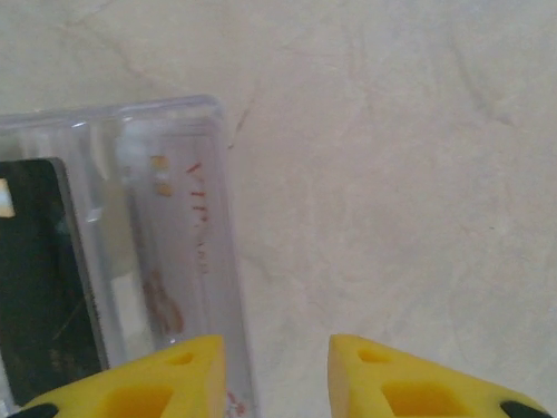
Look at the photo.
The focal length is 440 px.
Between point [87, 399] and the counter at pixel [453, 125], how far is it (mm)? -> 192 mm
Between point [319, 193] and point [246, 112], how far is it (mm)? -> 47 mm
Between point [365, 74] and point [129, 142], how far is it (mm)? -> 101 mm
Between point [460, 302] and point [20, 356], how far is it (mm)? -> 201 mm
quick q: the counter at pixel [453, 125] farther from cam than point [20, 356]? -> yes
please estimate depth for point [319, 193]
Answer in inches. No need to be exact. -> 7 in
